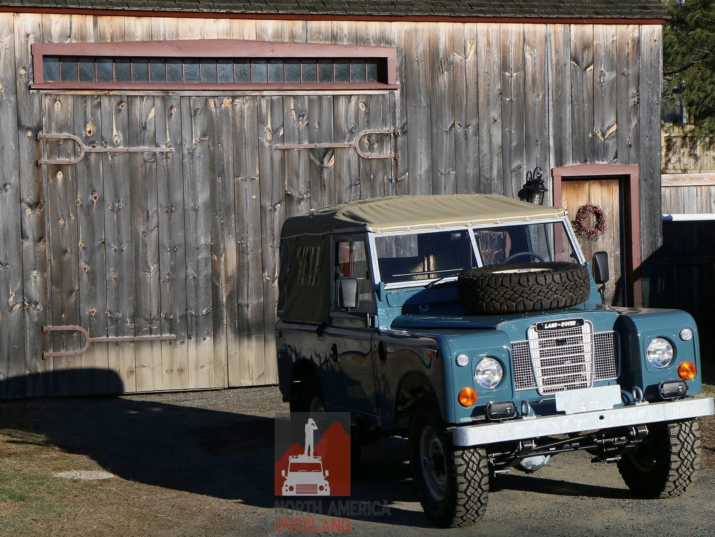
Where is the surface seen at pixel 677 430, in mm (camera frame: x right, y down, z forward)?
(2099, 1062, 6273)

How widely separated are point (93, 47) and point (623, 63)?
7121mm

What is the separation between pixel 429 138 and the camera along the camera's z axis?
41.7 ft

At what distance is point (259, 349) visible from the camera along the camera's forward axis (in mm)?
12286

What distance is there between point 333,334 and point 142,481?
6.80 feet

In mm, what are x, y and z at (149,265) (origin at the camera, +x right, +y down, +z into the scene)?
(-2614, -37, 11880)

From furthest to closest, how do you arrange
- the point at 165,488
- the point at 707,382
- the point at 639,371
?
the point at 707,382 → the point at 165,488 → the point at 639,371

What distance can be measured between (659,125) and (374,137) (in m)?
4.14

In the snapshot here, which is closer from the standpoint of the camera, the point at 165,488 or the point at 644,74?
the point at 165,488

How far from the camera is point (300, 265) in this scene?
8.26 metres

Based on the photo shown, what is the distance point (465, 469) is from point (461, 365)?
25.0 inches

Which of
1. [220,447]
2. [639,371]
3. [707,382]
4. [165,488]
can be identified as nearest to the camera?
[639,371]

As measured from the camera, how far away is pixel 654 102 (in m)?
13.4

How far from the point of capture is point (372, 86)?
491 inches

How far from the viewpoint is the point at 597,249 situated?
1346 centimetres

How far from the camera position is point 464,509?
19.1 ft

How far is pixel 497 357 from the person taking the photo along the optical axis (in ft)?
19.0

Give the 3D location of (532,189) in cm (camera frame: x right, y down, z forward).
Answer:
(221, -100, 1207)

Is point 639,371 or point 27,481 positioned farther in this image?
point 27,481

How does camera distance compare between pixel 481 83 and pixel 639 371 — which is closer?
pixel 639 371

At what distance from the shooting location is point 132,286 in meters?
11.8

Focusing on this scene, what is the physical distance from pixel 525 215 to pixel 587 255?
21.3 ft

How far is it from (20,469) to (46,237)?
402cm
